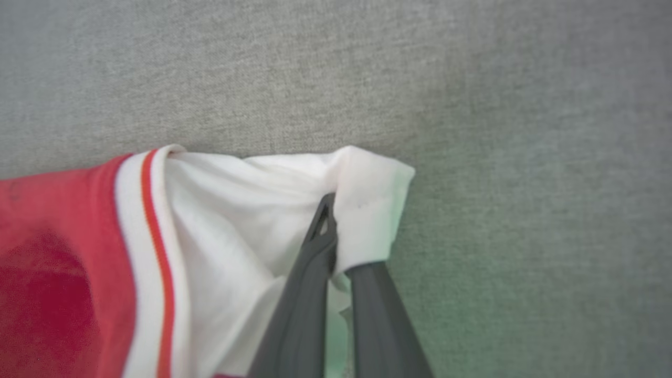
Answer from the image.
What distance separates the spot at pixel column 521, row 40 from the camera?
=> 86 millimetres
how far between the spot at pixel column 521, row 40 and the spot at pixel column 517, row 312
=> 96 millimetres
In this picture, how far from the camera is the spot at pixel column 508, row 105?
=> 87 millimetres
